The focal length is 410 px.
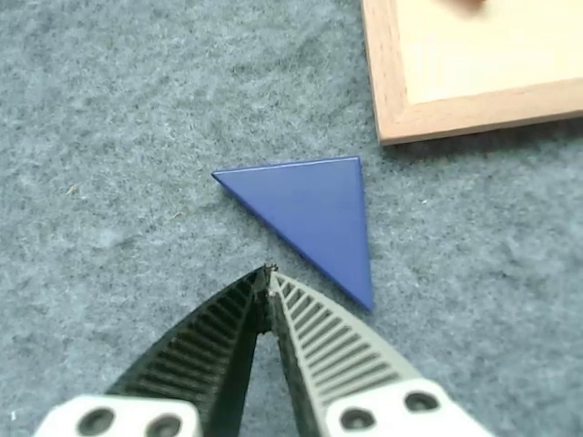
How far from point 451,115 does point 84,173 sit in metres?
0.123

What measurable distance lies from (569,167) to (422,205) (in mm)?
43

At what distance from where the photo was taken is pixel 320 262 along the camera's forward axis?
0.121 meters

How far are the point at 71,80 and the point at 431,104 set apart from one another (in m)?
0.125

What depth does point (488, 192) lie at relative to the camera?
0.407 ft

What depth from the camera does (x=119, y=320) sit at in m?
0.141

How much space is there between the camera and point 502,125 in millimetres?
117

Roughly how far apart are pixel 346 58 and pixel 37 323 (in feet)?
0.461

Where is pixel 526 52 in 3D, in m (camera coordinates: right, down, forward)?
(0.069, -0.049, 0.121)

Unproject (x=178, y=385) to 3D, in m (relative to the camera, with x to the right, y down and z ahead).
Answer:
(-0.023, 0.033, 0.083)

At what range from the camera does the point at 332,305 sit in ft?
0.343

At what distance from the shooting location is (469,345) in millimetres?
120

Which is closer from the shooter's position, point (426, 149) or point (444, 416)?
point (444, 416)

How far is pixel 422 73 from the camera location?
4.89 inches

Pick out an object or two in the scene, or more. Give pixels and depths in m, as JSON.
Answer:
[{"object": "dark blue triangle", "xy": [314, 214], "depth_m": 0.123}]

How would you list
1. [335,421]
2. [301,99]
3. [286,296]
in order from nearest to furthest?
[335,421] < [286,296] < [301,99]

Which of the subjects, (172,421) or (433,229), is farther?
(433,229)

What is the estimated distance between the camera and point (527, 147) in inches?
4.84
